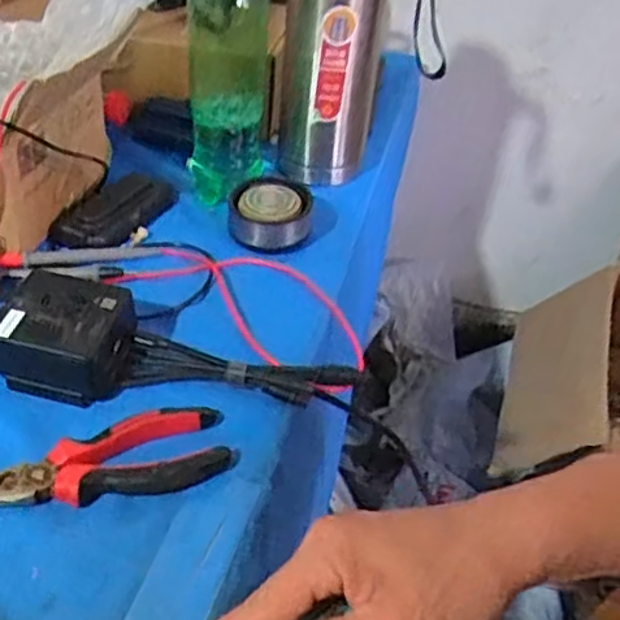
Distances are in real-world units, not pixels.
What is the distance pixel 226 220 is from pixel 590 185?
568 mm

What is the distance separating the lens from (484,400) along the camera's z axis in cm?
110.3

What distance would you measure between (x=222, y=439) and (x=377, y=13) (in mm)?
369

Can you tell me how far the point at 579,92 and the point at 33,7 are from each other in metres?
0.603

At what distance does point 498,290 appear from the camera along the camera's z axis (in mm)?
1157

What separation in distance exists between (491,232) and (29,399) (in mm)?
738

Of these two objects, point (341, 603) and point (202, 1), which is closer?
point (341, 603)

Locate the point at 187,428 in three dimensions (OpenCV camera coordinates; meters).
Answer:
(-0.079, 0.076, 0.492)

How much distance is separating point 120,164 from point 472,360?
583mm

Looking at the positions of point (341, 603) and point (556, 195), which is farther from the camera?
point (556, 195)

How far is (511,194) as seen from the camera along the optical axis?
1.047 metres

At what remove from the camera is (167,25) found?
30.53 inches

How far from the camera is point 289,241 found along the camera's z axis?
0.644 metres

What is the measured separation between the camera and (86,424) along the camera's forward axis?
19.54 inches

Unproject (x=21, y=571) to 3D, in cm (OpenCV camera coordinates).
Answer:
(-15.9, 14.4, 40.6)

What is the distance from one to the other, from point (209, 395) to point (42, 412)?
11.1 cm

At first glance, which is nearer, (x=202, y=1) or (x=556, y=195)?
(x=202, y=1)

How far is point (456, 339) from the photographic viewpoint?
111.6 centimetres

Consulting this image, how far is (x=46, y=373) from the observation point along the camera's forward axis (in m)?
0.487

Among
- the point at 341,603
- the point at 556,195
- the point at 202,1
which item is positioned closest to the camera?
the point at 341,603

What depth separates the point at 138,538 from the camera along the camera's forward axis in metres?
0.427

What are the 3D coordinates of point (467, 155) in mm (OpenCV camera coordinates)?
(185, -182, 1015)

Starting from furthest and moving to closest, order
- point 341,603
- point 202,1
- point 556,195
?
point 556,195 → point 202,1 → point 341,603
